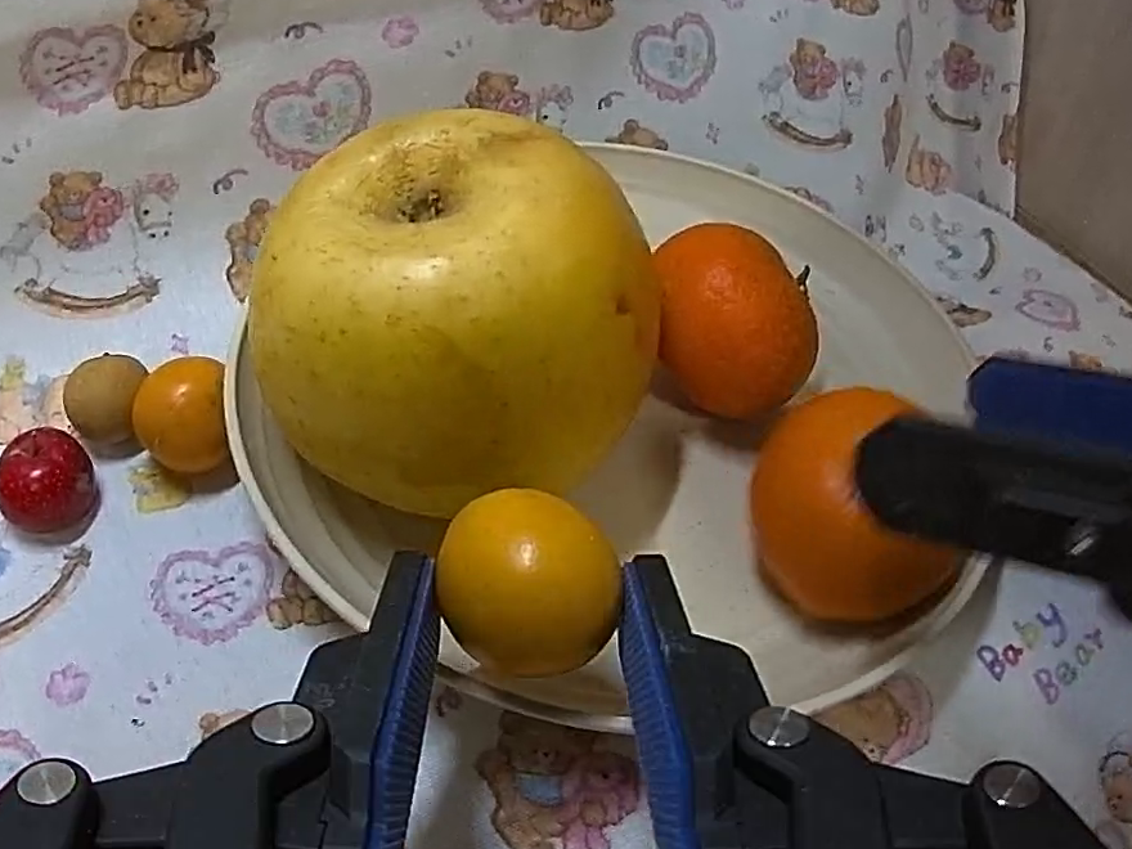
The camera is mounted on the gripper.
width (the small yellow-orange fruit):
3 centimetres
farther target (the big yellow apple, the cream plate):
The cream plate
viewer distance to the small yellow-orange fruit:
11 centimetres
